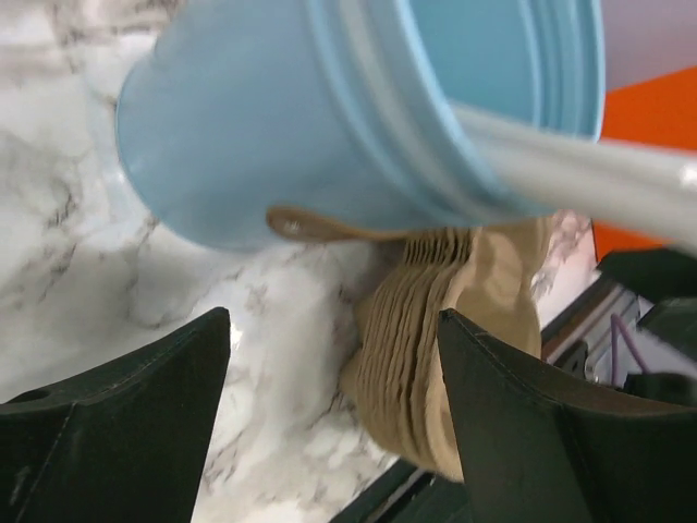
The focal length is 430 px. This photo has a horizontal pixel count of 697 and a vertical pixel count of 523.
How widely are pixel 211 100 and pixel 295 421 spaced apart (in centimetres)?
17.8

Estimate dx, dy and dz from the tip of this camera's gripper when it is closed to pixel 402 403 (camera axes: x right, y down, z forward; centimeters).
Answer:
(3.0, 4.3, 4.4)

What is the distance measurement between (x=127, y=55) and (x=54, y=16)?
2.7 cm

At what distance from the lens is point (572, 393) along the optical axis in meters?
0.076

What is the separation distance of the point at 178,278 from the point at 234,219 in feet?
0.196

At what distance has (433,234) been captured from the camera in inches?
9.04

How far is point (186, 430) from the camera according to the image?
111 millimetres

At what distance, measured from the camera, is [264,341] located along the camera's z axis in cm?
22.7

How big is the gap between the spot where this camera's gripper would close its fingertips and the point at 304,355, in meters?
0.102

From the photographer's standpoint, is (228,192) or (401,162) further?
(228,192)

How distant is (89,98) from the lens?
17.5 centimetres

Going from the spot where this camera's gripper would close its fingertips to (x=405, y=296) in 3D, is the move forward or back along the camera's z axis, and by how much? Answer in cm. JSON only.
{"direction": "forward", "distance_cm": 6.3}

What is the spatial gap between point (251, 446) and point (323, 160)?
0.172 metres

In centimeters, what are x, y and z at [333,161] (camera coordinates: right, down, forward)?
(-0.4, -2.5, 10.2)

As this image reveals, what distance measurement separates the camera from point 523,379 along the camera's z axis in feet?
0.280

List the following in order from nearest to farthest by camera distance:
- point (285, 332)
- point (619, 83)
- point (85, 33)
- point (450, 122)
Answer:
1. point (450, 122)
2. point (85, 33)
3. point (285, 332)
4. point (619, 83)

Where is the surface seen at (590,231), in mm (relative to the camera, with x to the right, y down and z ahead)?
(308, -45, 545)

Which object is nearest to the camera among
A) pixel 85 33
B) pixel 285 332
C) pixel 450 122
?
pixel 450 122

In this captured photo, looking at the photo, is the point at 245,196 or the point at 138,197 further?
the point at 138,197

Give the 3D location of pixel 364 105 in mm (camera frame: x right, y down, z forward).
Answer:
(3, -32, 84)

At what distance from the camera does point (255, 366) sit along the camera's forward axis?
223 mm

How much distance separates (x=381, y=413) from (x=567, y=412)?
0.495 feet

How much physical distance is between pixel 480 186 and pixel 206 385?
0.309ft

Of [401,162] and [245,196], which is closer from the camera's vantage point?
[401,162]

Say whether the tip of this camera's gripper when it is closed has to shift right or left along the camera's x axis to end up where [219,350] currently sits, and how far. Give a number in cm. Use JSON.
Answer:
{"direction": "left", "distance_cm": 3.6}

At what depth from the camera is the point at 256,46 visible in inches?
3.90

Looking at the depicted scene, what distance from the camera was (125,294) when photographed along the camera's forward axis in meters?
0.182
